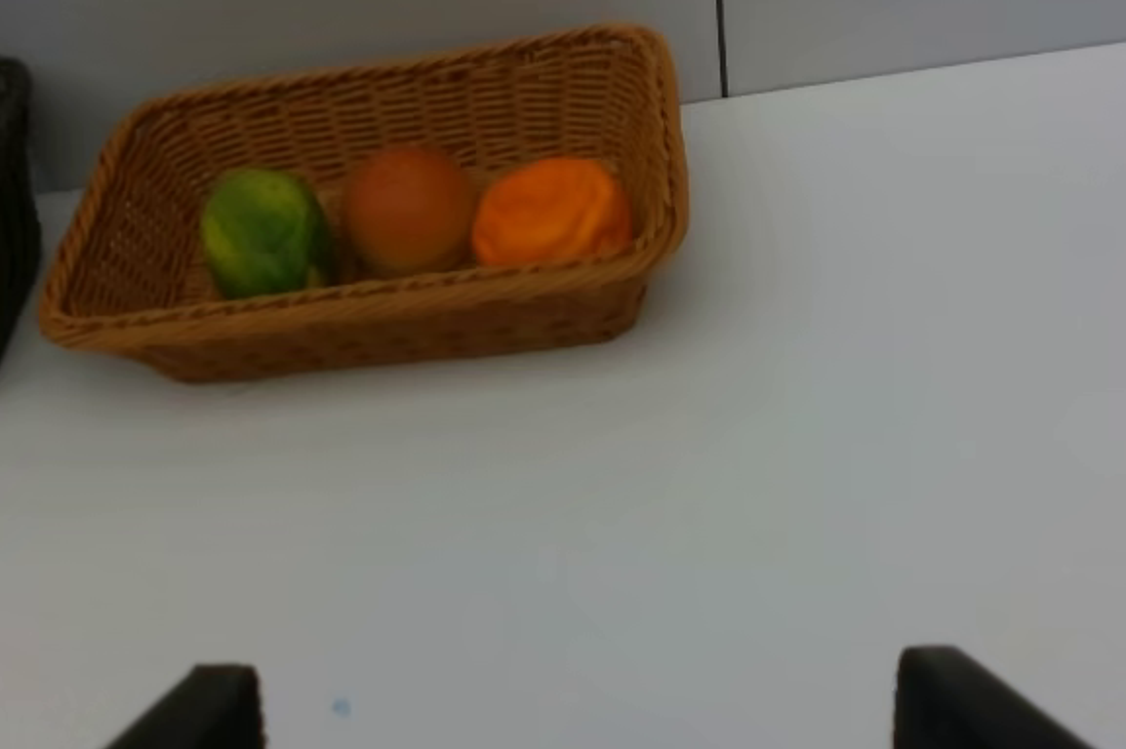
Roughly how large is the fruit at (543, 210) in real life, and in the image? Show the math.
Physical span ≈ 6.9 cm
Edge pixels: (476, 217), (627, 202)
Span in pixels = √((627 - 476)² + (217 - 202)²) = 152 px
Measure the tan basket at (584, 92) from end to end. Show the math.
Physical span ≈ 28.7 cm
Edge pixels: (62, 249), (685, 173)
Span in pixels = √((685 - 62)² + (249 - 173)²) = 628 px
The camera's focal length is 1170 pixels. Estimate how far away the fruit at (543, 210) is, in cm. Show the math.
Distance from the camera = focal length × physical span / span in pixels = 1170 × 6.9 / 152 = 53.1 cm
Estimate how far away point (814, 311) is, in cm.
53.8
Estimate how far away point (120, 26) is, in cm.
62.7
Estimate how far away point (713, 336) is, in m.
0.54
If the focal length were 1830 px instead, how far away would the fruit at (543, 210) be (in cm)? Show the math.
Distance from the camera = focal length × physical span / span in pixels = 1830 × 6.9 / 152 = 83.1 cm
